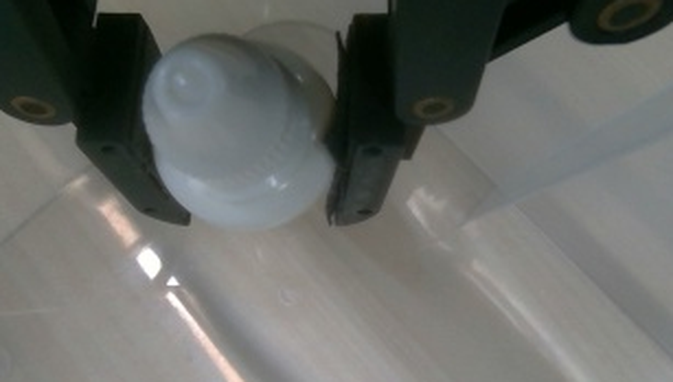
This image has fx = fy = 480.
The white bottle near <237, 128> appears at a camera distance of 0.07m.
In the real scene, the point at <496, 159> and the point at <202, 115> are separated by 0.11m, point to point.
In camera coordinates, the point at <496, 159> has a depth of 0.15m.
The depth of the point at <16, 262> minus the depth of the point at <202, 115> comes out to 0.08m.
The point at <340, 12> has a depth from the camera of 0.17m.
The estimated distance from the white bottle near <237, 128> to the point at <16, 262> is 0.12m.
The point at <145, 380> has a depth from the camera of 0.14m.
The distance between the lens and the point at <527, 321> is 0.14m.
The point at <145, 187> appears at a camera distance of 0.09m.
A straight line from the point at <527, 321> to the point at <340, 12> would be 0.12m long.
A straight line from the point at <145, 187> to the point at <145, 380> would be 0.08m long.
